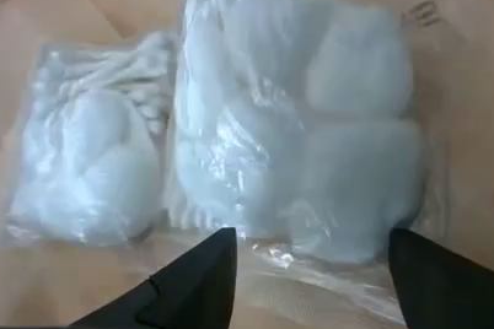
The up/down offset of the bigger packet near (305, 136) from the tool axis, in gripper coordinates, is 3 centimetres up.
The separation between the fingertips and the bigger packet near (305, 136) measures 3 centimetres.
